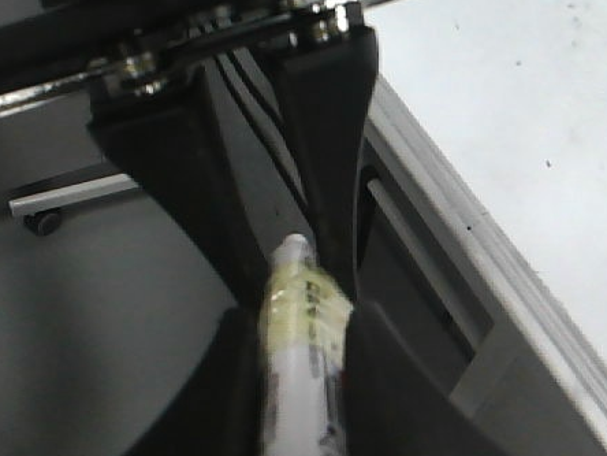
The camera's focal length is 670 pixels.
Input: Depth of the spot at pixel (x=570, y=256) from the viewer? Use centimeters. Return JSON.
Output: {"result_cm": 27.7}
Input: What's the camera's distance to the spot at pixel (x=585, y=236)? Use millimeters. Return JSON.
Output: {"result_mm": 276}
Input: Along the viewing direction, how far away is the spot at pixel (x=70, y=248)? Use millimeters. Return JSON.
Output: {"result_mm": 1334}
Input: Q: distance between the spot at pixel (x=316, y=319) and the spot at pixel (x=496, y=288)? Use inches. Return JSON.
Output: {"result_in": 6.9}
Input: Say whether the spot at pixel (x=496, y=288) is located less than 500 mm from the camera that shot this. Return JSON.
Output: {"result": true}
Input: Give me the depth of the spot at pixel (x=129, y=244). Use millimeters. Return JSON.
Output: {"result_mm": 1351}
